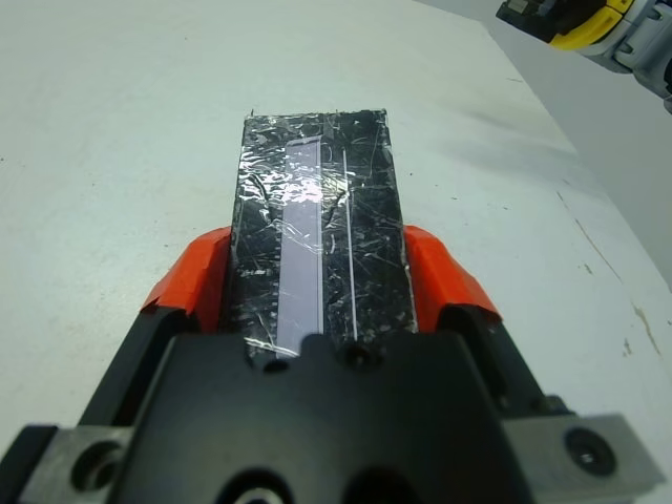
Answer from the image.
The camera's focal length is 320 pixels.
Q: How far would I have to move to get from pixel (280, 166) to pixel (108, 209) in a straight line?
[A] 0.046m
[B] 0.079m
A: B
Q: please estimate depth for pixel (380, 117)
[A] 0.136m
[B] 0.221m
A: A
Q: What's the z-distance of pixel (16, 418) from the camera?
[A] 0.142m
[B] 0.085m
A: B
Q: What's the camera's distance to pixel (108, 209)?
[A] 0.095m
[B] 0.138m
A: B
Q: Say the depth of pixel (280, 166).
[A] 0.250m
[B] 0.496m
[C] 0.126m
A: C
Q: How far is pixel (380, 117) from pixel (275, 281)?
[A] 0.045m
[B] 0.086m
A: B
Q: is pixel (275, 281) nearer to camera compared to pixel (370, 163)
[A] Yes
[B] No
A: A
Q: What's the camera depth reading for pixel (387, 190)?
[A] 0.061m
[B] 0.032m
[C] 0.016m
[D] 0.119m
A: D
